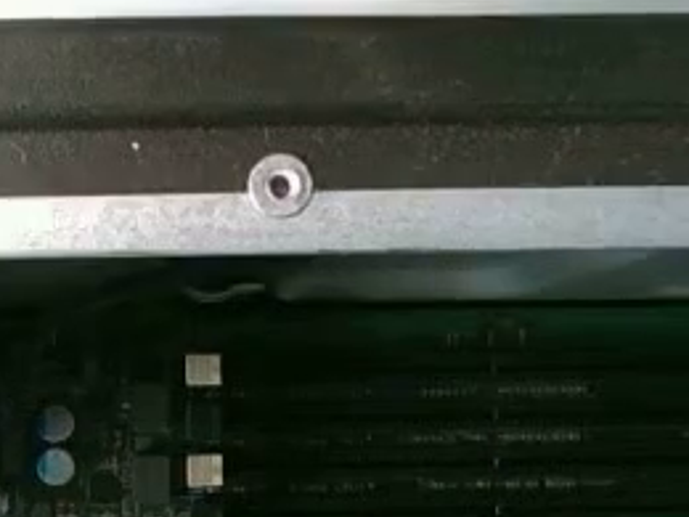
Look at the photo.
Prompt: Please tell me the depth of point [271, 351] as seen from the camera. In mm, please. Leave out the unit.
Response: 230

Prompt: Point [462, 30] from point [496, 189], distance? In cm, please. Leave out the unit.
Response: 1.3

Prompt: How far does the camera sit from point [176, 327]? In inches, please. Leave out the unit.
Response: 8.9

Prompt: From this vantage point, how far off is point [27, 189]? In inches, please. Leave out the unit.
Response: 3.2

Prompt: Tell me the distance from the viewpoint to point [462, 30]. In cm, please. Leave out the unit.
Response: 8.6

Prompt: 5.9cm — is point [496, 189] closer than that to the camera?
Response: Nope

